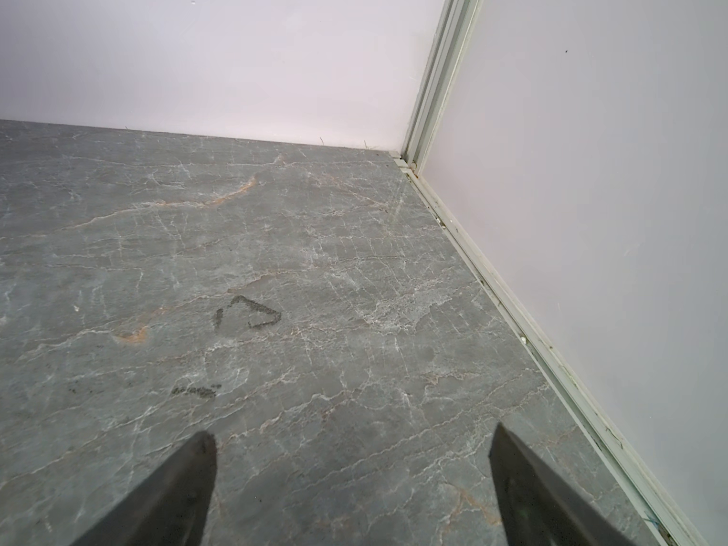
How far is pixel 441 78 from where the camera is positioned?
479 mm

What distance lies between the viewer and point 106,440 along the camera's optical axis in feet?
0.568

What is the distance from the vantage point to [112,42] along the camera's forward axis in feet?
1.181

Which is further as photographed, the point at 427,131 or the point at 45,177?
the point at 427,131

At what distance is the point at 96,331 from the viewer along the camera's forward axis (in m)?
0.212

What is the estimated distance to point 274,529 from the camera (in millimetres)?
166

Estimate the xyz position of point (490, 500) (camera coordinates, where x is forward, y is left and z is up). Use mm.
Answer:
(200, -76, -129)

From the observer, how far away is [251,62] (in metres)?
0.416

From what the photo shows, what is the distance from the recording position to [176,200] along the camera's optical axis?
32.3 centimetres

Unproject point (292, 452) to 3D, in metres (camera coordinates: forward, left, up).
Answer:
(0.192, 0.043, -0.100)

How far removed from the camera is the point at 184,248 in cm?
28.1

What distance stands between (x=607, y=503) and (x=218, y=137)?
52.0 cm

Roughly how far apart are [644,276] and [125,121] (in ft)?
1.943

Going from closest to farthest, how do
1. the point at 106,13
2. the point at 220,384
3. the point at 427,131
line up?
the point at 220,384
the point at 106,13
the point at 427,131

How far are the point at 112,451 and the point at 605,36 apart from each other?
460 millimetres

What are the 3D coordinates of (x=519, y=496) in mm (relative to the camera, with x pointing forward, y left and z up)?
(80, -37, -50)

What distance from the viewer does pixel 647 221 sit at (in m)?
0.265

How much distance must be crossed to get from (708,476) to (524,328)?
15.1cm

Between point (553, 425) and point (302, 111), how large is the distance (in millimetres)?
468

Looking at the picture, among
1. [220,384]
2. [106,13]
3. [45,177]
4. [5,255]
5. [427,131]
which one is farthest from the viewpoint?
[427,131]

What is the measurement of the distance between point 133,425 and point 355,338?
0.151m

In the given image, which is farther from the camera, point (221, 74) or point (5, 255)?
point (221, 74)

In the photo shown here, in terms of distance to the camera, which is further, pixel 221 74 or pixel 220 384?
pixel 221 74
